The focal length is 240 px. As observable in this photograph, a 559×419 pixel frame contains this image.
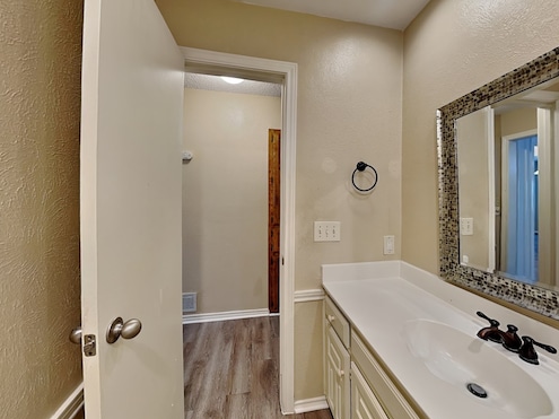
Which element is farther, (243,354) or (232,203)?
(232,203)

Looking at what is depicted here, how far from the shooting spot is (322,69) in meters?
1.45

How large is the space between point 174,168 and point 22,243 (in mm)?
683

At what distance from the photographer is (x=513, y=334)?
815 mm

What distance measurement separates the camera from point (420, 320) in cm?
106

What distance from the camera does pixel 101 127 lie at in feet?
2.09

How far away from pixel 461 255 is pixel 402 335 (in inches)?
20.4

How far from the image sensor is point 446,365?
37.8 inches

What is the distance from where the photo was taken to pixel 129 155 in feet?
2.57

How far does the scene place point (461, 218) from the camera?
1140 mm

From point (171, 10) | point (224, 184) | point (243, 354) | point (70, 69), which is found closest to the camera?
point (70, 69)

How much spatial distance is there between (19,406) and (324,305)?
50.1 inches

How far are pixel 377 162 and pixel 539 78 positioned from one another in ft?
2.61

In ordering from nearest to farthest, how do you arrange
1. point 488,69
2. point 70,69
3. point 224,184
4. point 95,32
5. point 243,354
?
point 95,32, point 70,69, point 488,69, point 243,354, point 224,184

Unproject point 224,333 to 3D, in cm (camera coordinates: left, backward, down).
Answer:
(54, -244, 123)

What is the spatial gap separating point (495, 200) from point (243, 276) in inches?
91.6

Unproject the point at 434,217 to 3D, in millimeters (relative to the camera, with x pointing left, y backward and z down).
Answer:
(-871, -1305, 43)

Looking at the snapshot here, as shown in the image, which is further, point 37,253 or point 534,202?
point 534,202

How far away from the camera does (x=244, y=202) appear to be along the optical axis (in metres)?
2.71

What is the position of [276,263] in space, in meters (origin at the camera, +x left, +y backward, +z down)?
(0.02, -2.76, 0.61)

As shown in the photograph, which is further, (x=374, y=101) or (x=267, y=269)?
(x=267, y=269)

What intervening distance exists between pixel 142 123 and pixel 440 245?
1479 mm

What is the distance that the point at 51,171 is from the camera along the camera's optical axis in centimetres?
69
